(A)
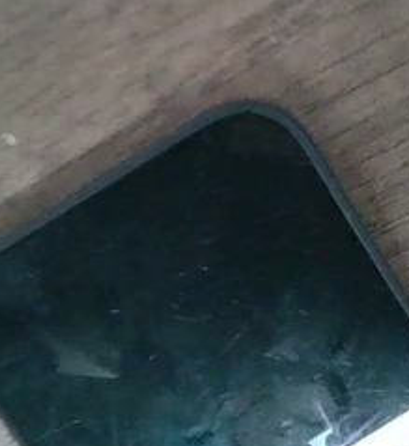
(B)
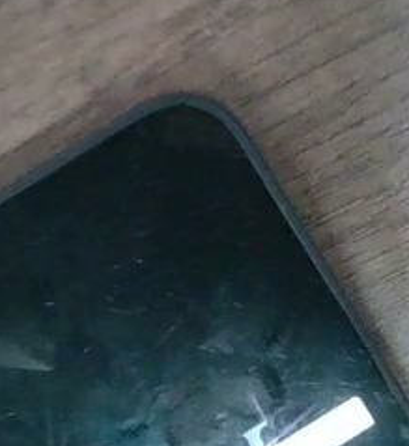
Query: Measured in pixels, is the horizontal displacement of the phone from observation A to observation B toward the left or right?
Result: left
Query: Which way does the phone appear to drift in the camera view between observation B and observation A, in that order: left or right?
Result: right
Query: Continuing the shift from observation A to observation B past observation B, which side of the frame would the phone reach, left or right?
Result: left
